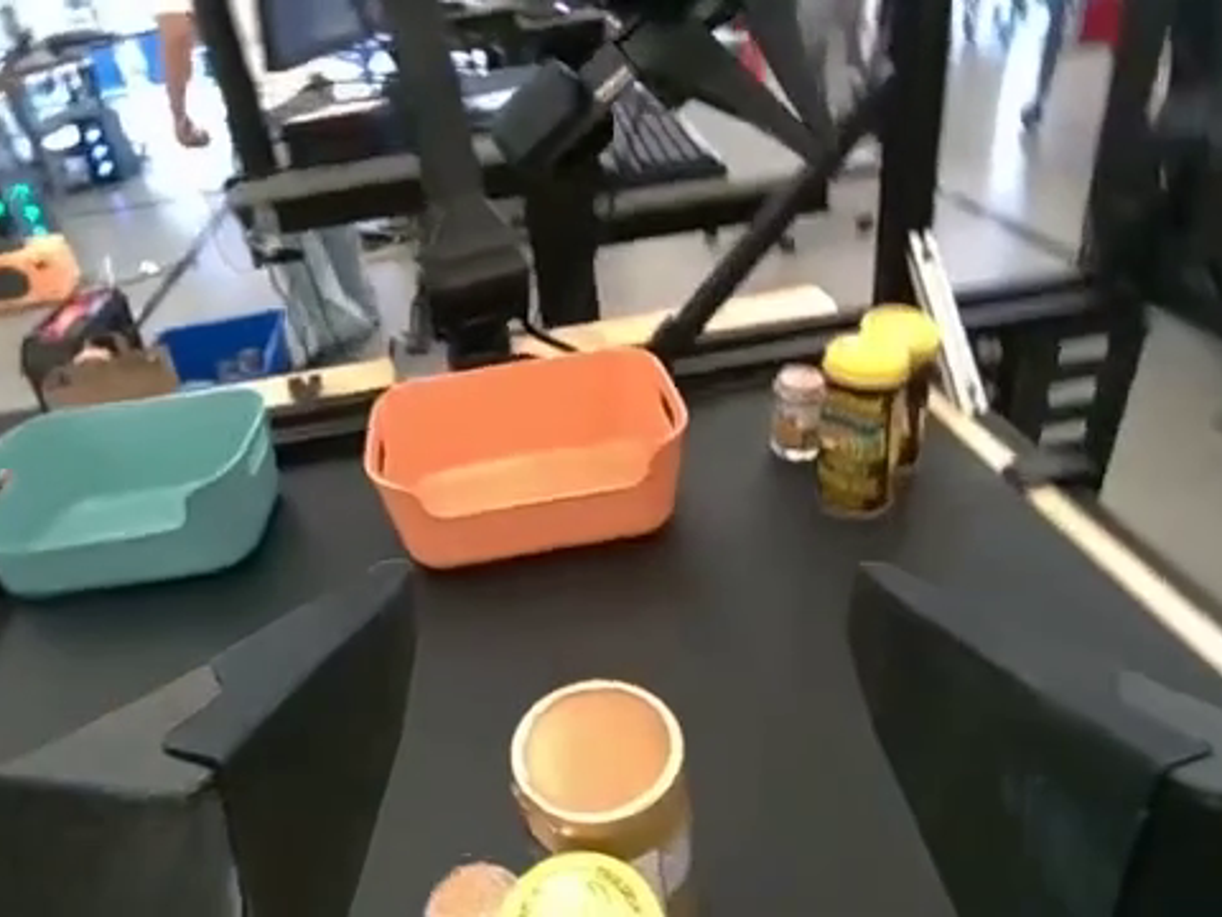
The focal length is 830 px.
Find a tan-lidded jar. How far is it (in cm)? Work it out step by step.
Position in the image: (599, 762)
Edges: (512, 792), (688, 792)
Span in pixels = 688 − 512 = 176 px
Actual span ≈ 5.9 cm
Distance from the camera = focal length × actual span ÷ span in pixels = 830 × 5.9 ÷ 176 = 27.8 cm
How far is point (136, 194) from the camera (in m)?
4.459
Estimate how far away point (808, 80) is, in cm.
30.7
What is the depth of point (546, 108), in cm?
34.1
